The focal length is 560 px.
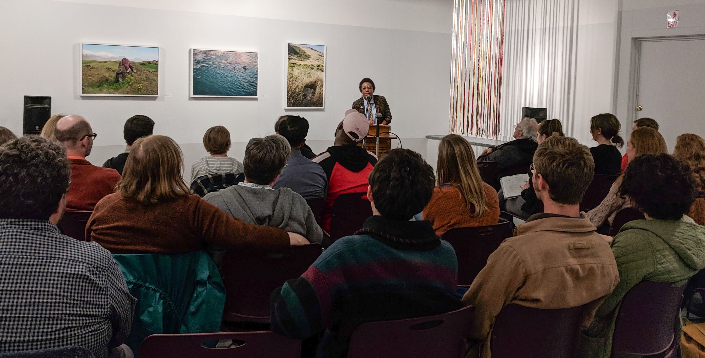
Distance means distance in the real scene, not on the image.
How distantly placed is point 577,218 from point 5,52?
7315 millimetres

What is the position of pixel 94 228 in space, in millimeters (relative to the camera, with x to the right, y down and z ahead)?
(-1061, 202, 2289)

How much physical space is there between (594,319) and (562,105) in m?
6.80

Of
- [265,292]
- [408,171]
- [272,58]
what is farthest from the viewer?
[272,58]

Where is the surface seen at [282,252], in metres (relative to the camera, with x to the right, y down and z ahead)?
(-0.30, 0.32, 2.41)

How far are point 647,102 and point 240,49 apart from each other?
19.1 feet

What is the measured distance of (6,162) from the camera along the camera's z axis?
158 cm

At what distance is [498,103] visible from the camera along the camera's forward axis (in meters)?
9.43

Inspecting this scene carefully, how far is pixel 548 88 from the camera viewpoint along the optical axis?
8.61 m

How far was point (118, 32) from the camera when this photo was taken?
7477 mm

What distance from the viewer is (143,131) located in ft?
15.3

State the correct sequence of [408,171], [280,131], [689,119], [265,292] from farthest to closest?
[689,119] > [280,131] > [265,292] > [408,171]

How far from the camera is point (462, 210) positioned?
316 centimetres

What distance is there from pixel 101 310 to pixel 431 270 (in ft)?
3.22

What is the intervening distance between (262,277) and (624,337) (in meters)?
1.46

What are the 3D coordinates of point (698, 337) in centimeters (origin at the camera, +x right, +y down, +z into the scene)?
(157, 72, 253)

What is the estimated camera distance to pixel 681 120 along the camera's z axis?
7227 mm

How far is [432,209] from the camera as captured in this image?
3.19m

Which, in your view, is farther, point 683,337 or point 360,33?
point 360,33

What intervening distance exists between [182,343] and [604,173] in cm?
424

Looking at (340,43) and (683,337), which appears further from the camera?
(340,43)

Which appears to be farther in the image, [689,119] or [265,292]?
[689,119]

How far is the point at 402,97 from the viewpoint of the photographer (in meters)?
9.91
